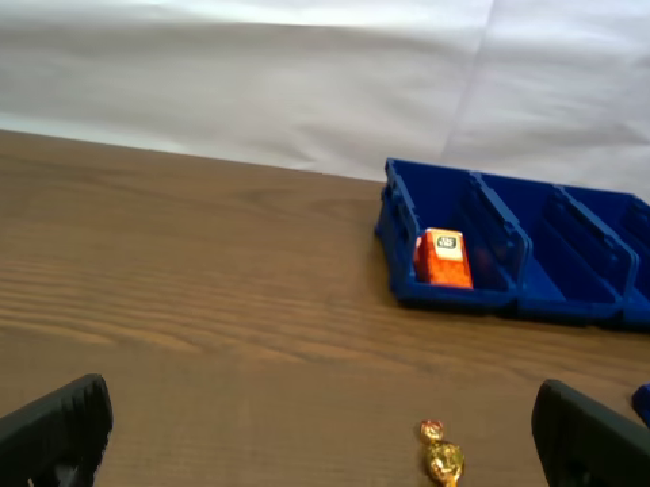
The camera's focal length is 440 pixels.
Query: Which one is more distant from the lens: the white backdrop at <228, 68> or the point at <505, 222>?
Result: The white backdrop at <228, 68>
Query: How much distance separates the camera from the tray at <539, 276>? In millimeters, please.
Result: 475 millimeters
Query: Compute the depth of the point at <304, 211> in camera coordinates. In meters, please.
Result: 0.519 meters
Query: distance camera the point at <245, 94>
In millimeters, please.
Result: 556 millimeters
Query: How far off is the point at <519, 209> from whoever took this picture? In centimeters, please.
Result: 50.1 centimeters
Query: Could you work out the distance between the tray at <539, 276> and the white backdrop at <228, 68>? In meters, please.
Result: 0.437 meters
